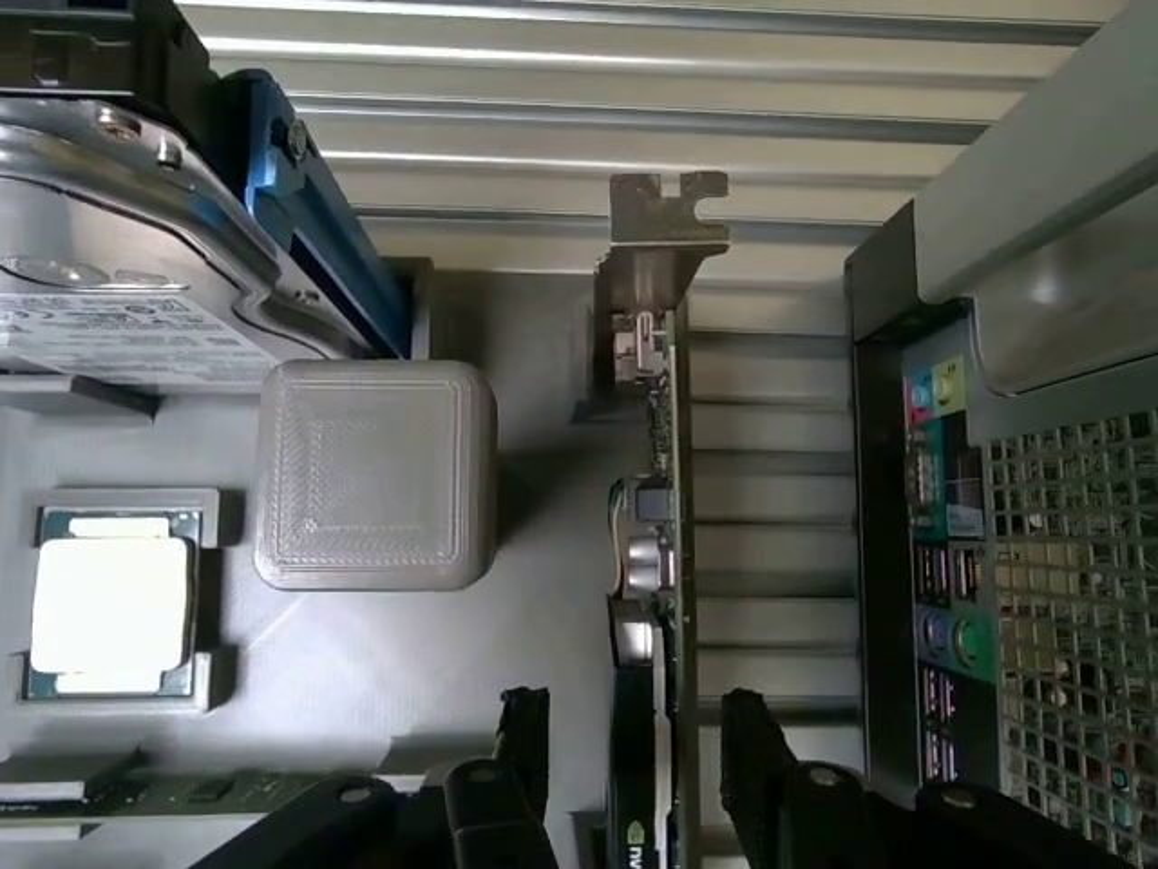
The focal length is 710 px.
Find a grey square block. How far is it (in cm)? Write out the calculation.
Position in the image: (377, 475)
Endpoints: (257, 476), (496, 476)
Size in the image = 496 − 257 = 239 px
Actual size ≈ 2.9 cm
Depth = focal length × actual size / size in the image = 710 × 2.9 / 239 = 8.6 cm
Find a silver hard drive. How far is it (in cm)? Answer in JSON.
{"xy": [127, 272], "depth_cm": 11.9}
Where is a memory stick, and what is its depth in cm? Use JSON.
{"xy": [147, 793], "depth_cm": 19.7}
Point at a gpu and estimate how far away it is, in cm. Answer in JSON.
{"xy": [655, 545], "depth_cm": 15.4}
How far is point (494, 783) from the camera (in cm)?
9.2
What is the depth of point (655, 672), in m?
0.147
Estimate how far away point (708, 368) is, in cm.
24.0
